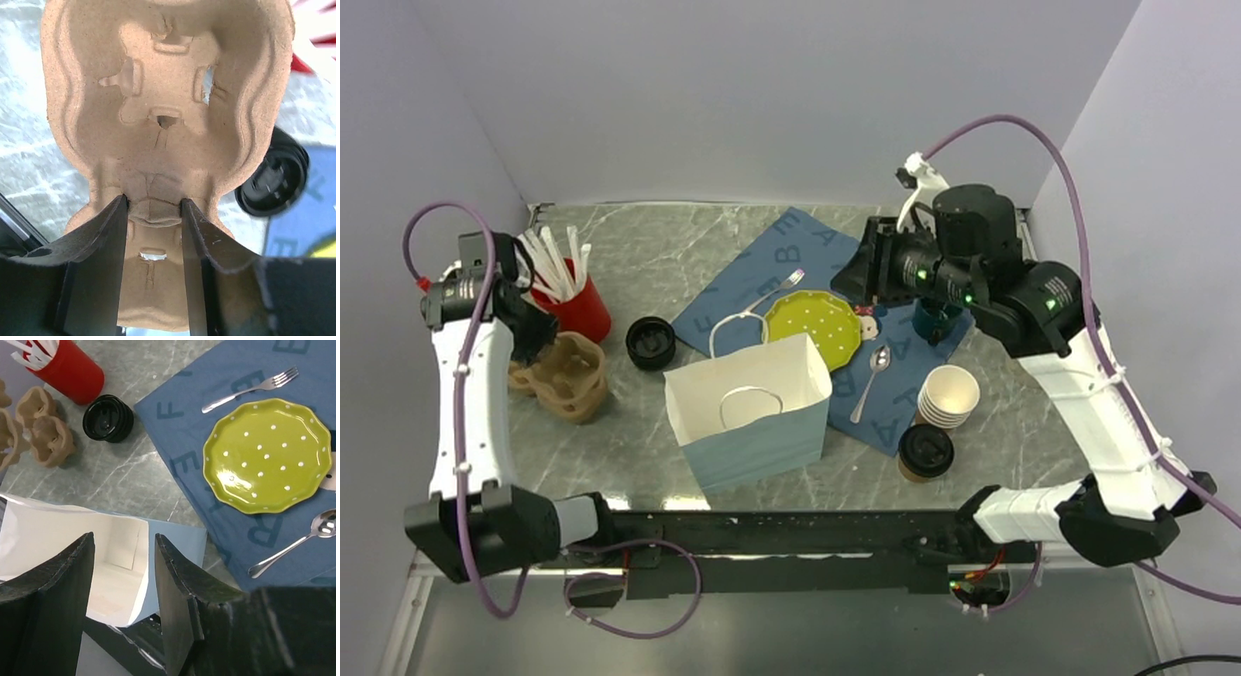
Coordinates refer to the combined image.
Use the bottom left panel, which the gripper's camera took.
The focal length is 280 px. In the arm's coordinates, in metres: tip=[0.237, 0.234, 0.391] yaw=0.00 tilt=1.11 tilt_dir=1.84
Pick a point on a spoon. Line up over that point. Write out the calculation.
Spoon: pixel (302, 542)
Where the gripper would land: (235, 550)
Offset right in the image ~ 0.101 m
Offset up in the image ~ 0.010 m
Image right, in the arm's axes = (cos(yaw), sin(yaw)) = (cos(0.00), sin(0.00)) = (1.000, 0.000)
Image up, in the arm's axes = (-sin(yaw), cos(yaw)) = (0.000, 1.000)
Move = offset right * image right + offset up * image up = 0.101 * (1.000, 0.000) + 0.010 * (0.000, 1.000) = (0.101, 0.010) m
Goal = tip + move = (0.237, 0.234) + (0.101, 0.010) = (0.338, 0.244) m
Distance to move = sqrt(0.101**2 + 0.010**2) = 0.101 m
Lined up before the move (within 0.02 m)? 0.101 >= 0.02, so no
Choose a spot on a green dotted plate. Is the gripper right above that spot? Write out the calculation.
Green dotted plate: pixel (266, 455)
Where the gripper would land: (235, 550)
Offset right in the image ~ 0.063 m
Offset up in the image ~ 0.158 m
Image right, in the arm's axes = (cos(yaw), sin(yaw)) = (cos(0.00), sin(0.00)) = (1.000, 0.000)
Image up, in the arm's axes = (-sin(yaw), cos(yaw)) = (0.000, 1.000)
Move = offset right * image right + offset up * image up = 0.063 * (1.000, 0.000) + 0.158 * (0.000, 1.000) = (0.063, 0.158) m
Goal = tip + move = (0.237, 0.234) + (0.063, 0.158) = (0.300, 0.392) m
Distance to move = sqrt(0.063**2 + 0.158**2) = 0.170 m
Lined up (within 0.02 m)? 0.170 >= 0.02, so no
